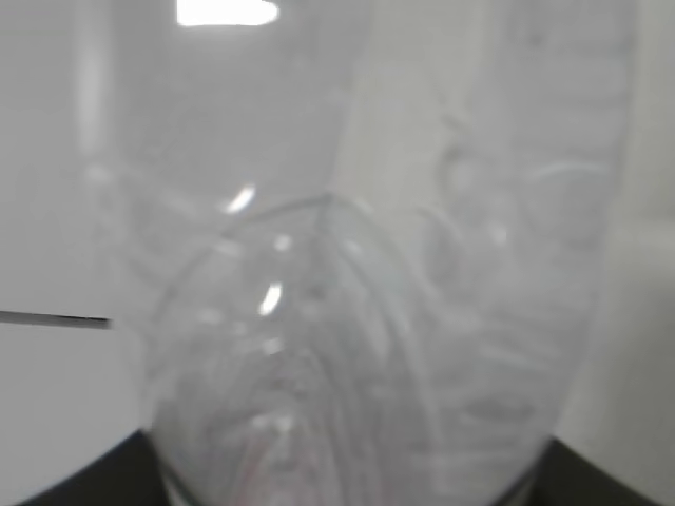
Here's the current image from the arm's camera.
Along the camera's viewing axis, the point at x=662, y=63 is 0.19 m out.
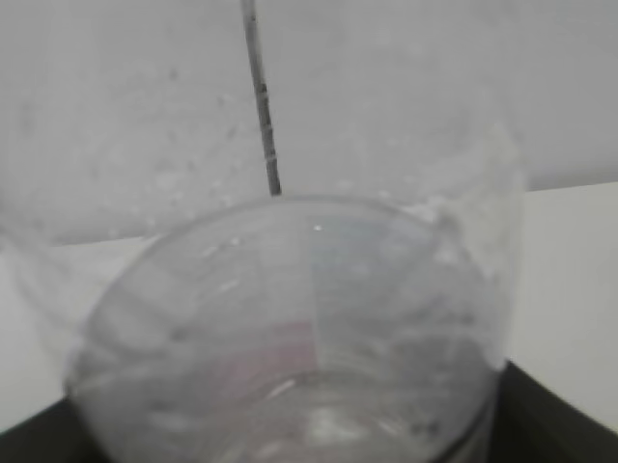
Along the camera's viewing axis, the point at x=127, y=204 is 0.35 m out.
